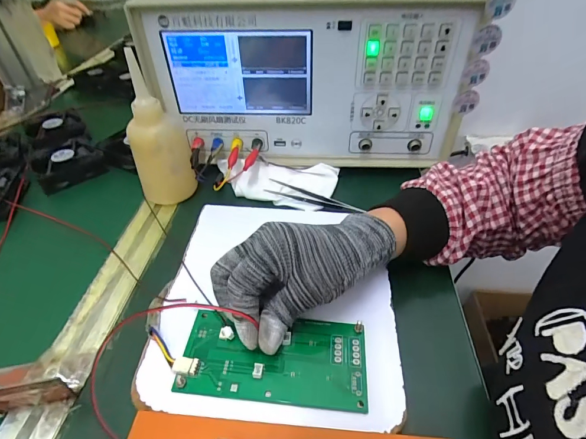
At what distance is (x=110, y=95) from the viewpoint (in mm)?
688

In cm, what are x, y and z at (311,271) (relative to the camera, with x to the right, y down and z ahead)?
(1.3, 3.7, 24.4)

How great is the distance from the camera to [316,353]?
10.22 inches

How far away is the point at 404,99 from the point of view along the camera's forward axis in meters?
0.382

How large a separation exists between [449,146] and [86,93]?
66.0 cm

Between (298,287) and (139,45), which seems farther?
(139,45)

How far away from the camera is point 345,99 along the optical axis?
453 millimetres

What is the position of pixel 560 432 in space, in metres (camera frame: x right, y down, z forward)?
(0.129, 0.102, 0.167)

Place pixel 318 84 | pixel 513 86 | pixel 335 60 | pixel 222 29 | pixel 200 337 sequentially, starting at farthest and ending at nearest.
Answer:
pixel 513 86
pixel 318 84
pixel 335 60
pixel 222 29
pixel 200 337

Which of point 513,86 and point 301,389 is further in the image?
point 513,86

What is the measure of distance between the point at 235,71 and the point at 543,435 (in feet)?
1.275

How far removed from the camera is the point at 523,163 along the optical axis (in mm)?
306

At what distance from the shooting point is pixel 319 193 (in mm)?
416

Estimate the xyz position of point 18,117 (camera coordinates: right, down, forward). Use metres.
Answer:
(-0.463, -0.173, 0.587)

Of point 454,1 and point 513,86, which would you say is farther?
point 513,86

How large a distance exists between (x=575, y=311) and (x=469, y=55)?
0.875ft

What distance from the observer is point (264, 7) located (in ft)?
1.094

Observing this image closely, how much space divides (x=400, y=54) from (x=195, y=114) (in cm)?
23.7

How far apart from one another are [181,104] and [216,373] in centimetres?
30.3

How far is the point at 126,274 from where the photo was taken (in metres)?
0.335

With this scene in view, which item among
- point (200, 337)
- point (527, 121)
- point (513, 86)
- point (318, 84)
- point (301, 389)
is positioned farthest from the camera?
point (527, 121)

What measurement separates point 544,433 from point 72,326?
1.116ft

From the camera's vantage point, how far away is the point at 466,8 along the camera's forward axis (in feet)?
1.043
